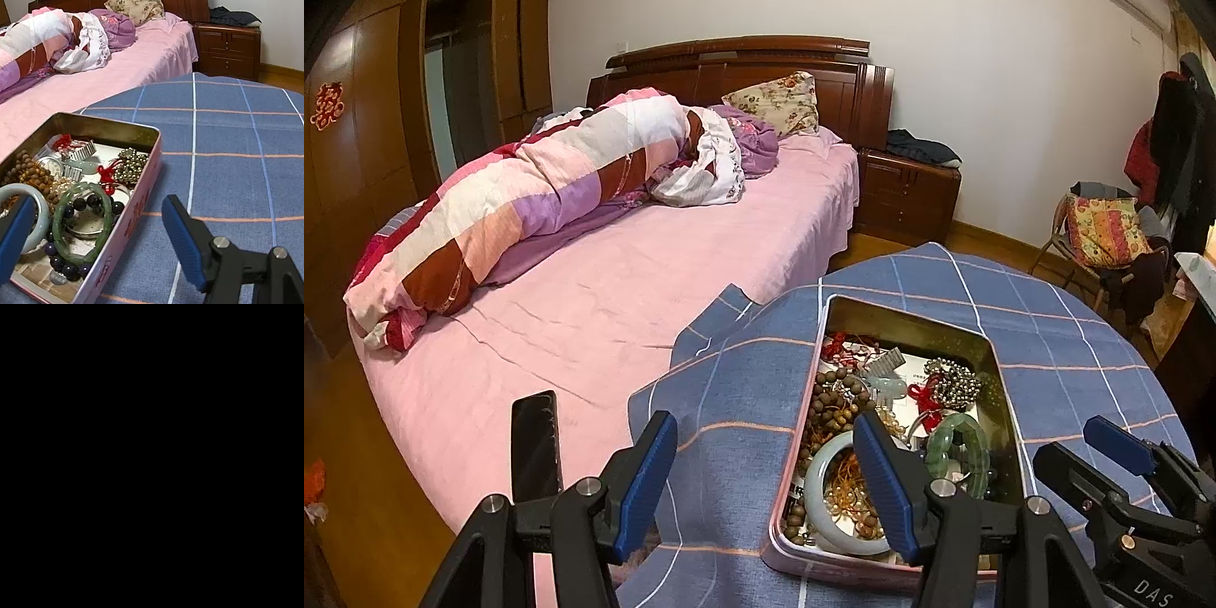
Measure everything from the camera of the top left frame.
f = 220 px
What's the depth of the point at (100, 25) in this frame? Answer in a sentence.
The distance from the camera to the point at (100, 25) is 1.052 meters.
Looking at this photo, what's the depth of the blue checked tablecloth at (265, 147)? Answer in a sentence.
The blue checked tablecloth at (265, 147) appears at a camera distance of 0.270 meters.
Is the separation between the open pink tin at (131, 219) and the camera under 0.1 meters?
No
